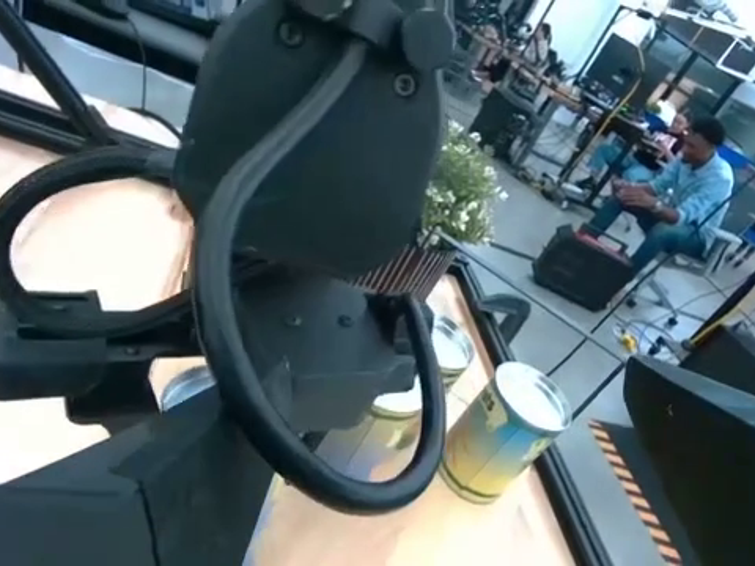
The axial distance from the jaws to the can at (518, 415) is 214 millimetres.
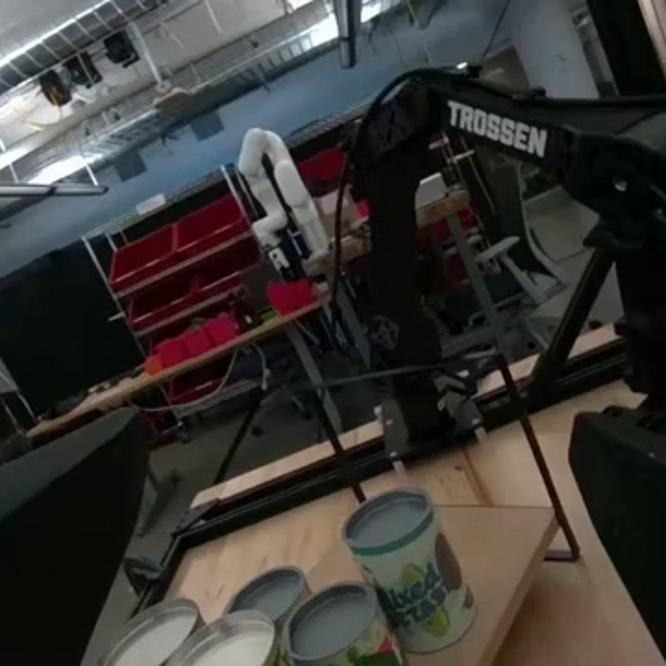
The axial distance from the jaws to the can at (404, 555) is 209 millimetres.
